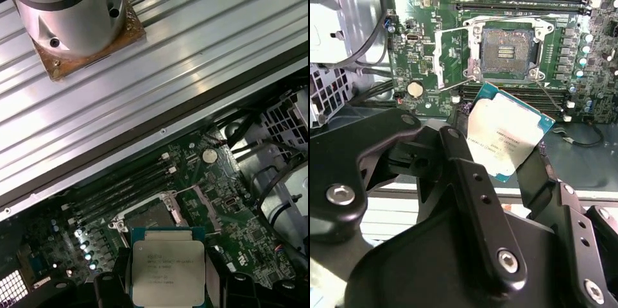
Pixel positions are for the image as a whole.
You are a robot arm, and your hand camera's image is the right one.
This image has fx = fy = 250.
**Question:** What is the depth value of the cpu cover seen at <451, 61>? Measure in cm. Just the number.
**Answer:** 31.2

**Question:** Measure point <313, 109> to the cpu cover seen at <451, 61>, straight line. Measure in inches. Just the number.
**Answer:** 6.5

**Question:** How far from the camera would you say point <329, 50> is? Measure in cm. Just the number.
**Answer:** 23.5

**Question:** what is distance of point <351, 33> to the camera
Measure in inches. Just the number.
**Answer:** 12.4

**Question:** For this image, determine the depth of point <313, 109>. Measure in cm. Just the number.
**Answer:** 27.7

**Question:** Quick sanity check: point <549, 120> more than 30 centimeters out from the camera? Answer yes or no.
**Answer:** no

